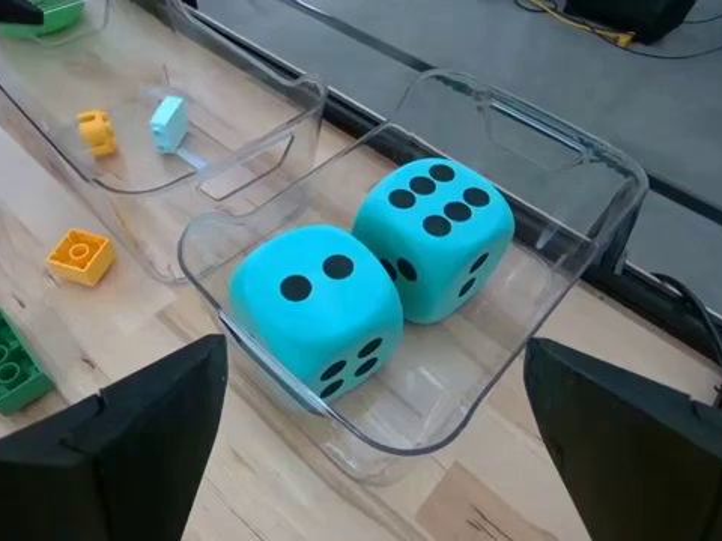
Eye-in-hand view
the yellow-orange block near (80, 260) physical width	3.9 cm
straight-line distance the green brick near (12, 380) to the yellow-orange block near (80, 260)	9.4 cm
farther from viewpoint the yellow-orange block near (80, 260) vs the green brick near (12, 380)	the yellow-orange block
